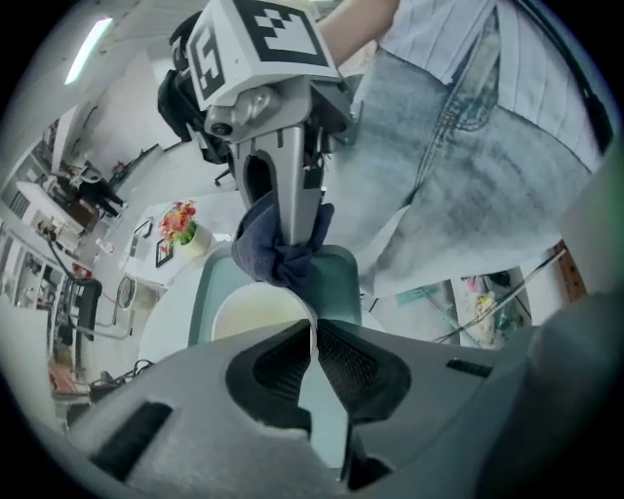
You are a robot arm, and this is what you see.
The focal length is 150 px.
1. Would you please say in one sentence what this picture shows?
A fisheye view from a gripper shows another gripper with black-and-white markers holding a dark blue cloth over a tray with a pale round dish, while a person stands close by.
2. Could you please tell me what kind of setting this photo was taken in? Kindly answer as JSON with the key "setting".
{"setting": "indoor room that looks like a lab or workshop"}
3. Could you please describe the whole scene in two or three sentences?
In a bright indoor room, a gray gripper holds a dark blue cloth above a gray-green tray with a pale round dish on it, and the gripper in the foreground holds a pale, flat object. A person in light blue jeans and a white striped top stands beside the tray. Behind them are a potted plant with red flowers on a white table, and various pieces of equipment farther back.
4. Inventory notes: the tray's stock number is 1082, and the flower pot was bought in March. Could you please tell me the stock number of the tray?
The stock number is 1082.
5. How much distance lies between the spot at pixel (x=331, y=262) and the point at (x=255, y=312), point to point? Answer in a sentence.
The spot at pixel (x=331, y=262) and the point at (x=255, y=312) sit about 4.8 inches from each other.
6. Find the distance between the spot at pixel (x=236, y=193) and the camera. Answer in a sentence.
Looking through the camera, the spot at pixel (x=236, y=193) is about 25.0 inches away.
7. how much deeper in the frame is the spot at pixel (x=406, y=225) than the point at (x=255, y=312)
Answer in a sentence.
In this image, the spot at pixel (x=406, y=225) is behind the point at (x=255, y=312) by roughly 3.9 inches.
